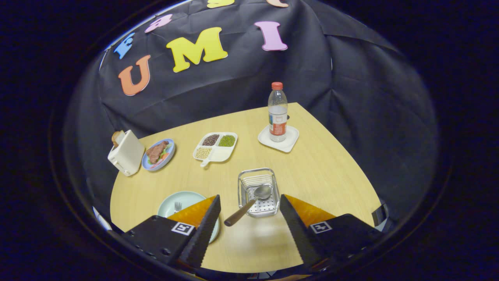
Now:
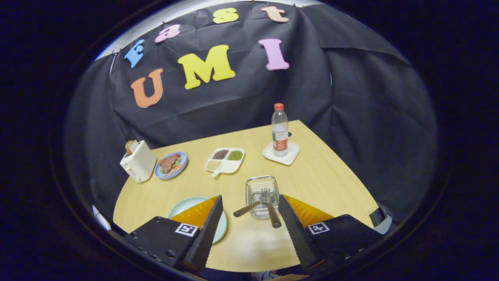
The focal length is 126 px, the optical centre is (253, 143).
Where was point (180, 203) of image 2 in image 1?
[170, 198]
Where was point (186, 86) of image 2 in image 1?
[174, 70]
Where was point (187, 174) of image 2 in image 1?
[175, 163]
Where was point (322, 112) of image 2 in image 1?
[321, 95]
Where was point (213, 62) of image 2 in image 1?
[203, 44]
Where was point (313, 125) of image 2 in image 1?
[311, 108]
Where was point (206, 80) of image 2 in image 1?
[196, 62]
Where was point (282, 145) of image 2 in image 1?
[279, 129]
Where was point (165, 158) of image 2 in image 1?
[152, 147]
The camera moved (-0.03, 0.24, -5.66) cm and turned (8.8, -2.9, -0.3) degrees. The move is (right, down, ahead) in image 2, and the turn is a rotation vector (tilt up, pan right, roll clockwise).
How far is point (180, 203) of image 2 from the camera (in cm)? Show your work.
Same point in image 1: (170, 198)
Lens distortion: too large to triangulate
Depth by eye ~ 30.5 cm
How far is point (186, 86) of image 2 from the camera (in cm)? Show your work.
Same point in image 1: (174, 70)
Lens distortion: too large to triangulate
Depth by eye ~ 66.8 cm
